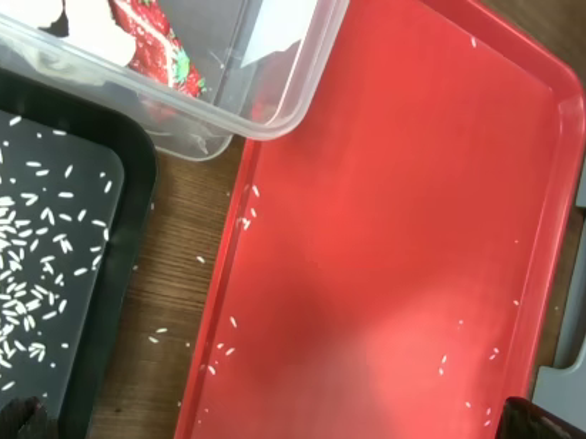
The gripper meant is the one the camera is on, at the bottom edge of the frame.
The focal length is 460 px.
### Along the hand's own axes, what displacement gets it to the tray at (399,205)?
Right: 8.9 centimeters, down: 4.0 centimeters, forward: 24.4 centimeters

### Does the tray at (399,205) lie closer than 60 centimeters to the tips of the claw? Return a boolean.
True

